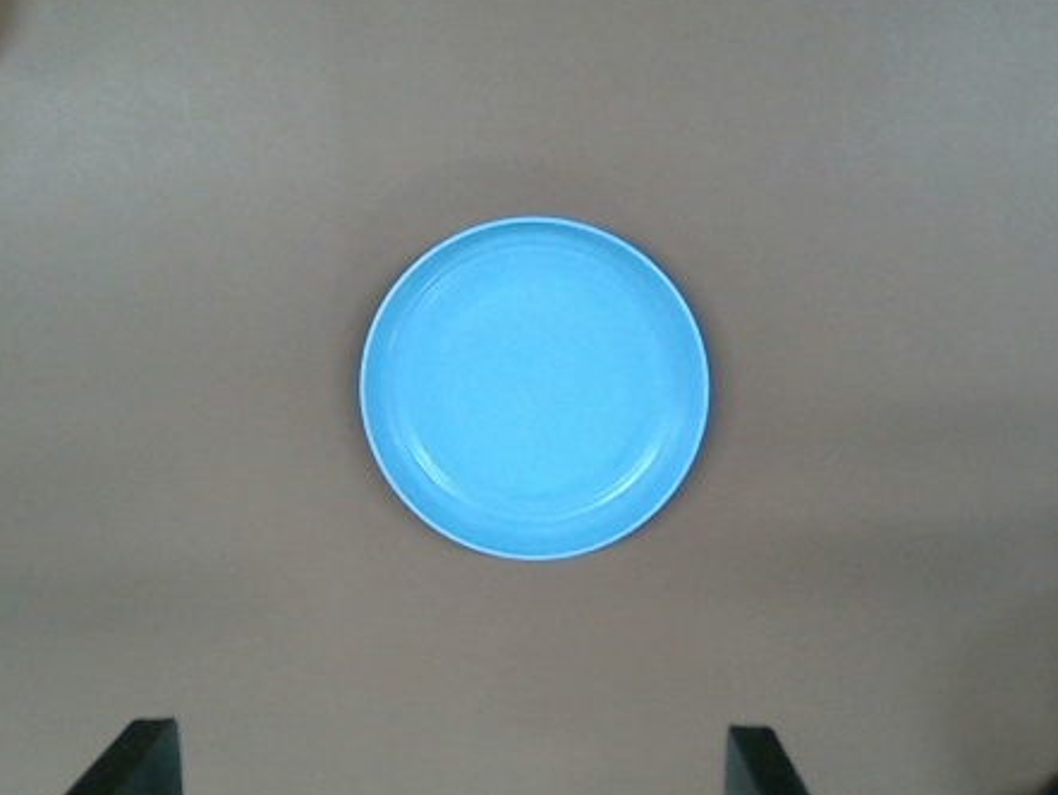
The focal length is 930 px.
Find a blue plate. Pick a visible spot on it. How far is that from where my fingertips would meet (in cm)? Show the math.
Where the fingertips would meet: at (462, 748), depth ≈ 16.4 cm
Blue plate: at (534, 365), depth ≈ 54.0 cm
Ahead = object depth - fingertip depth = 54.0 - 16.4 = 37.6 cm
Right of the fingertips ≈ 1.8 cm
Down from the fingertips ≈ -8.6 cm
Straight-line distance = √(ahead² + right² + down²) = √(37.6² + 1.8² + (-8.6)²) = 38.6 cm
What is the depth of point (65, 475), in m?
0.569
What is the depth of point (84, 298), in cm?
54.6
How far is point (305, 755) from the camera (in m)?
0.602
